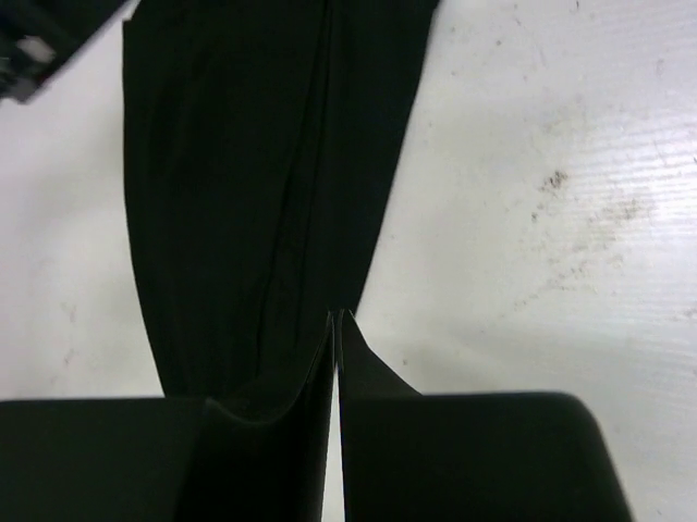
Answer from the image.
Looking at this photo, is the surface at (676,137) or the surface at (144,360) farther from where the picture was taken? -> The surface at (144,360)
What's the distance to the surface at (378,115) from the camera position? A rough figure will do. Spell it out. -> Twenty-four centimetres
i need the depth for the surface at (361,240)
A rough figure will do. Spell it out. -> Twenty-four centimetres
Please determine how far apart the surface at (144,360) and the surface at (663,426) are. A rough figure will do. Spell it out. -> Thirty-five centimetres
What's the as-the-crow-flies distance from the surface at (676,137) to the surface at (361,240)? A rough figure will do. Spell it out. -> Fifteen centimetres
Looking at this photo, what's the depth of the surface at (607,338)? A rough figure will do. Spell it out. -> Eighteen centimetres
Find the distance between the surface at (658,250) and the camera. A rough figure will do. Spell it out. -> Seventeen centimetres
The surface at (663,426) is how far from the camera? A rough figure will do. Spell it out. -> Seventeen centimetres
